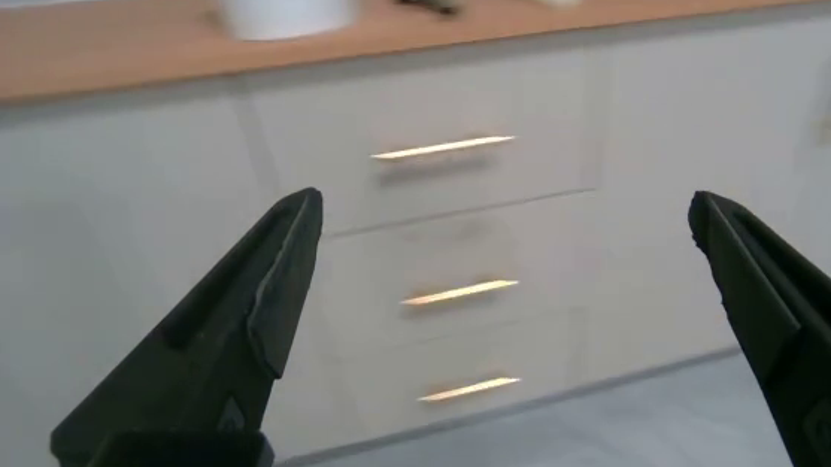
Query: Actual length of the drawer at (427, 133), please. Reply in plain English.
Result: The actual length of the drawer at (427, 133) is close to 14.3 inches.
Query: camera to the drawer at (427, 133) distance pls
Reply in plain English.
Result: In camera coordinates, the drawer at (427, 133) has a depth of 22.1 inches.
